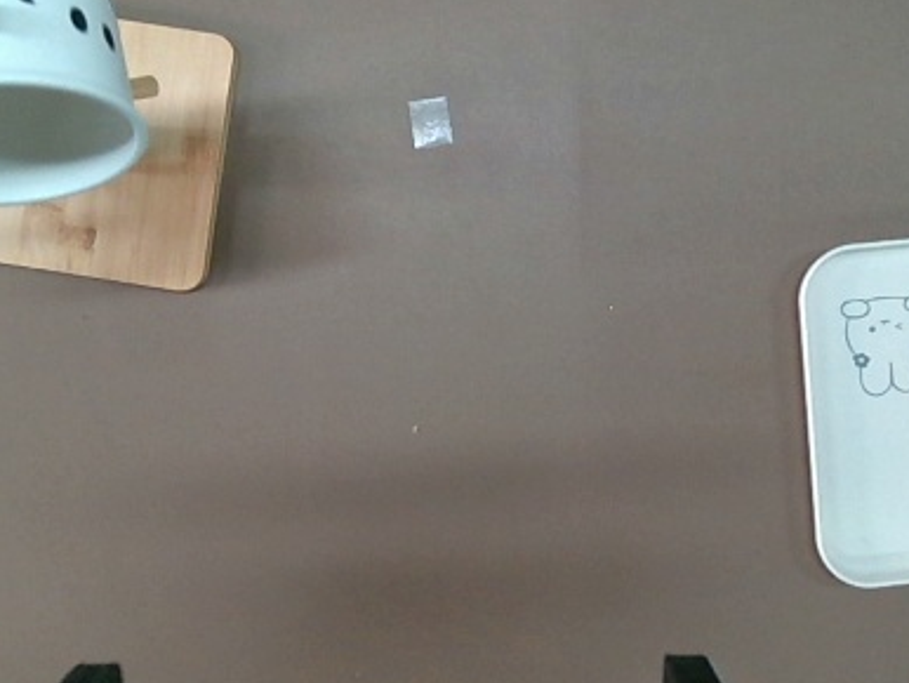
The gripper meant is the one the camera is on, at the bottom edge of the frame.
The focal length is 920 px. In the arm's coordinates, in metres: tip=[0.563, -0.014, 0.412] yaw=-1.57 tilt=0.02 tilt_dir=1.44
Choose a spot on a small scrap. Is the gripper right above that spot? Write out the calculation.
Small scrap: at (432, 123)
Going straight down, the gripper lands at: (453, 377)
Error right in the image ~ -0.011 m
Error up in the image ~ 0.158 m
Image right, in the arm's axes = (cos(yaw), sin(yaw)) = (cos(-1.57), sin(-1.57)) = (0.001, -1.000)
Image up, in the arm's axes = (-sin(yaw), cos(yaw)) = (1.000, 0.001)
Move = error right * image right + error up * image up = -0.011 * (0.001, -1.000) + 0.158 * (1.000, 0.001) = (0.158, 0.011) m
Target = tip + move = (0.563, -0.014) + (0.158, 0.011) = (0.721, -0.003) m
Distance to move = sqrt(0.158**2 + 0.011**2) = 0.158 m
Lined up (within 0.02 m)? 0.158 >= 0.02, so no
